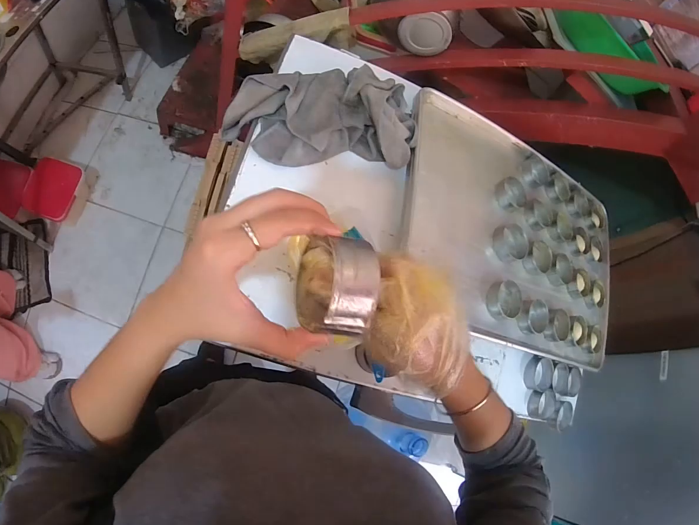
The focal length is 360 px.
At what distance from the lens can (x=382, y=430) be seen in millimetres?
867

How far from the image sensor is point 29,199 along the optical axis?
84.1cm

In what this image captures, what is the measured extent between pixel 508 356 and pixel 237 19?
856mm

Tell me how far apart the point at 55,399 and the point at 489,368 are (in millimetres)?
606

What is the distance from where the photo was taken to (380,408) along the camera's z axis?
0.497m

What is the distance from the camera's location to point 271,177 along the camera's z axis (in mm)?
478

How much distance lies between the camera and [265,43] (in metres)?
0.698

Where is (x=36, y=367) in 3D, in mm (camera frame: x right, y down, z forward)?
(-1014, 358, 823)

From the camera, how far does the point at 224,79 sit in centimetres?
79.4

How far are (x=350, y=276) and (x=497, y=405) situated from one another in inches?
8.80

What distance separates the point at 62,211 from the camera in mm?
895

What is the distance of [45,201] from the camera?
0.866 metres

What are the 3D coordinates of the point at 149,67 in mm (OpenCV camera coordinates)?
(-823, -878, 1237)

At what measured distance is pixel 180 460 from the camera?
17.6 cm

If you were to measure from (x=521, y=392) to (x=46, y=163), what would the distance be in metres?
1.493

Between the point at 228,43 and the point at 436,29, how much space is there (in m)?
0.470

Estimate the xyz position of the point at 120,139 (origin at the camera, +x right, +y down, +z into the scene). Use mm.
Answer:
(-868, -499, 1148)
